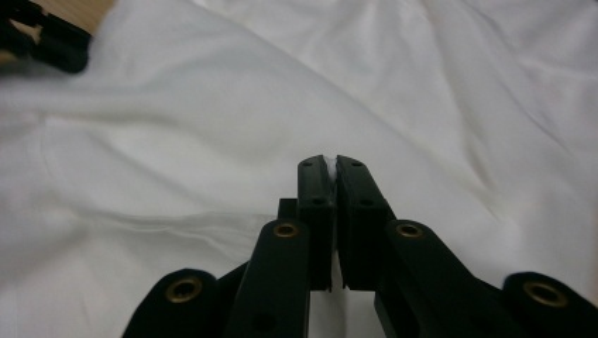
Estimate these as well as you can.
Is the white fabric near (212, 106) more than 20 inches from where the picture was taken? Answer yes or no.
Answer: no
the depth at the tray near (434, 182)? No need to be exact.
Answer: I can't find the tray in this picture.
What's the camera's distance to the spot at pixel (124, 93)? No need to be exact.
Answer: Roughly 10 inches from the viewpoint.
